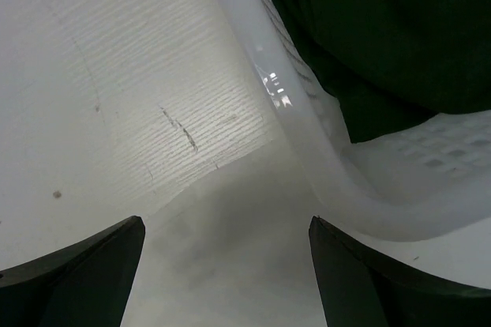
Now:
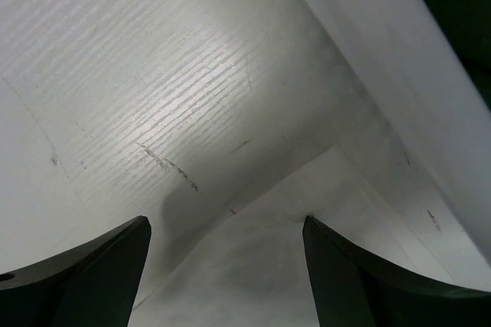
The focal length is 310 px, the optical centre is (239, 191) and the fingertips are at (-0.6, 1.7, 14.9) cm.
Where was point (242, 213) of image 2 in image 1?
[225, 170]
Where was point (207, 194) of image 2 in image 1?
[201, 152]
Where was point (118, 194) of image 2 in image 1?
[137, 140]
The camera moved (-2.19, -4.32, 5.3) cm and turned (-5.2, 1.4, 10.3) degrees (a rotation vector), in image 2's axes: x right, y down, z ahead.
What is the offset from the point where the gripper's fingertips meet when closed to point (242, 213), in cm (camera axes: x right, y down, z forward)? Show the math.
In image 1: (225, 170)
Lens distortion: small
Corrected for the turn = (225, 170) rotated by (5.2, -1.4, -10.3) degrees = (211, 145)
Parallax in y = 145 − 213 = -68 px
Pixels from centre = 145 − 191 = -46 px
Depth = (focal length × move down − pixels from centre × move ahead) ÷ parallax = (310 × (-4.32) − (-46) × 5.3) ÷ (-68) = (-1339.2 − (-243.8)) ÷ (-68) = -1095.4 ÷ (-68) = 16.1 cm
Right of the camera = (x − centre x) × depth ÷ focal length = (242 − 239) × 16.1 ÷ 310 = 0.2 cm
Down from the camera = (y − centre y) × depth ÷ focal length = (213 − 191) × 16.1 ÷ 310 = 1.1 cm
From the fingertips = (right, down, depth) − fingertips = (0.2, 1.1, 16.1) − (-0.6, 1.7, 14.9) = (0.8, -0.6, 1.2) cm
Between the fingers? maybe
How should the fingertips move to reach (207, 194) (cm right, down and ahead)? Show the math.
In image 1: (201, 152)
Lens distortion: small
Corrected for the turn = (201, 152) rotated by (5.2, -1.4, -10.3) degrees = (184, 131)
Parallax in y = 131 − 194 = -63 px
Pixels from centre = 131 − 191 = -60 px
Depth = (focal length × move down − pixels from centre × move ahead) ÷ parallax = (310 × (-4.32) − (-60) × 5.3) ÷ (-63) = (-1339.2 − (-318)) ÷ (-63) = -1021.2 ÷ (-63) = 16.2 cm
Right of the camera = (x − centre x) × depth ÷ focal length = (207 − 239) × 16.2 ÷ 310 = -1.7 cm
Down from the camera = (y − centre y) × depth ÷ focal length = (194 − 191) × 16.2 ÷ 310 = 0.2 cm
From the fingertips = (right, down, depth) − fingertips = (-1.7, 0.2, 16.2) − (-0.6, 1.7, 14.9) = (-1.1, -1.5, 1.3) cm
Between the fingers? no
